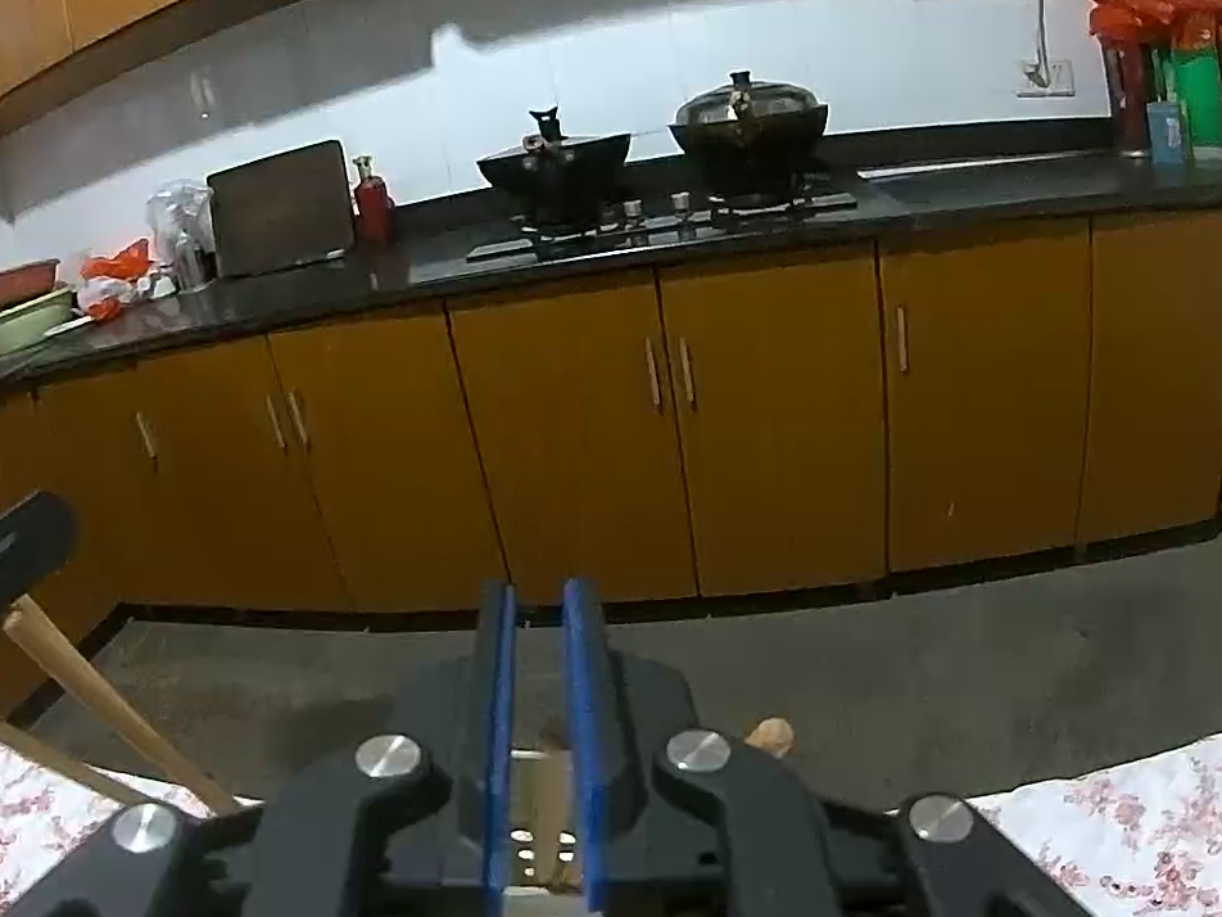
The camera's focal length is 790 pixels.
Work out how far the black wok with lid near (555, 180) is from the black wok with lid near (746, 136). Around 37.3 centimetres.
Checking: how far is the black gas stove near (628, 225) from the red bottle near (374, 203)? Around 75.9 centimetres.
